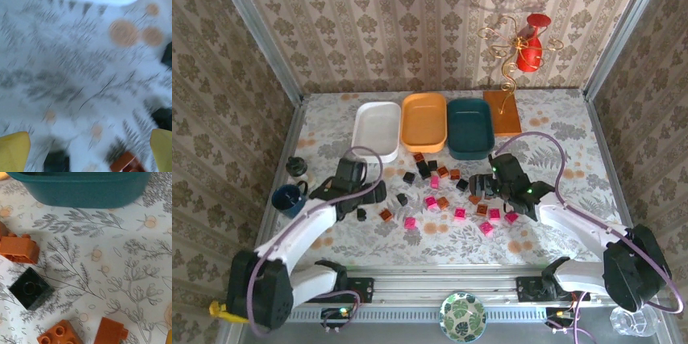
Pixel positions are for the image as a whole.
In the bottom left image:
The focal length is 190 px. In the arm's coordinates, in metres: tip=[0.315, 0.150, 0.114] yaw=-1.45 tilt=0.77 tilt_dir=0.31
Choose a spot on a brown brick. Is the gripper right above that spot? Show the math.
Brown brick: pixel (60, 342)
Going straight down, the gripper lands at: (94, 335)
Error right in the picture ~ -0.032 m
Error up in the picture ~ -0.006 m
Picture right, in the arm's axes = (cos(yaw), sin(yaw)) = (cos(-1.45), sin(-1.45)) = (0.121, -0.993)
Picture up, in the arm's axes = (-sin(yaw), cos(yaw)) = (0.993, 0.121)
Move = error right * picture right + error up * picture up = -0.032 * (0.121, -0.993) + (-0.006) * (0.993, 0.121) = (-0.010, 0.031) m
Goal = tip + move = (0.315, 0.150) + (-0.010, 0.031) = (0.305, 0.181) m
Distance to move = sqrt((-0.010)**2 + 0.031**2) = 0.033 m
Lined up (within 0.02 m)? 0.033 >= 0.02, so no
